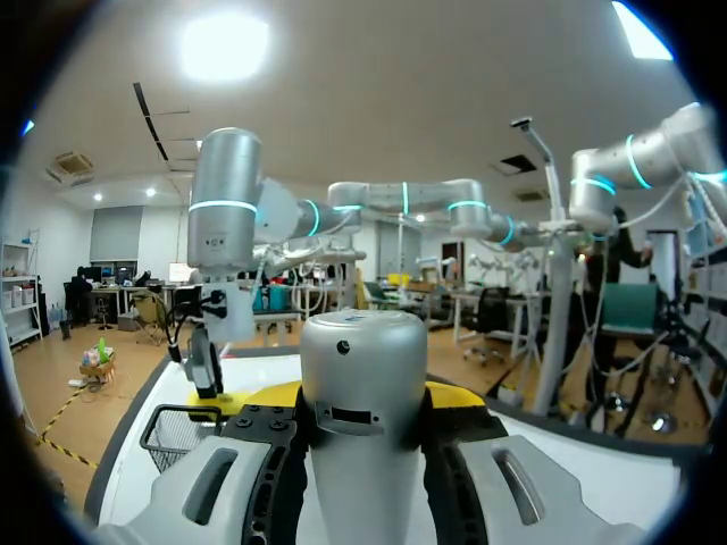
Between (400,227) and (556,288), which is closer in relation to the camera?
(556,288)

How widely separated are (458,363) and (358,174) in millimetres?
3126

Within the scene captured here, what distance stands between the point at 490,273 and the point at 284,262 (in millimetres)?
3217

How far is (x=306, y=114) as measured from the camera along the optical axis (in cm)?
199.4

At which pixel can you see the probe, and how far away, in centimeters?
(364,397), 7.2 centimeters

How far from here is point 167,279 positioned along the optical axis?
361.0 cm

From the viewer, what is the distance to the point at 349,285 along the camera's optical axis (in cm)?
241.6

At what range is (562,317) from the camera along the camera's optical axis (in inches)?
29.06

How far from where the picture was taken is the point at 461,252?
5165mm

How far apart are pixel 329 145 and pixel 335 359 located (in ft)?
10.46

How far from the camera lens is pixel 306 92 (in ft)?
5.39

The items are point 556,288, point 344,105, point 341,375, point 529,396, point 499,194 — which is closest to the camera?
point 341,375

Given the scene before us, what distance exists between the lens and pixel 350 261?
226.4 cm

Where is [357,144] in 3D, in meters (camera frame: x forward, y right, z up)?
(2.679, -0.154, 1.713)

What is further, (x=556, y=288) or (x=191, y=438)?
(x=556, y=288)

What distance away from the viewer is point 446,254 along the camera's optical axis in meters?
5.31

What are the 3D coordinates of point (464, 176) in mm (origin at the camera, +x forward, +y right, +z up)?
(3355, 1497, 1658)

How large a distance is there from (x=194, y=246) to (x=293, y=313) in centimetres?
136.4
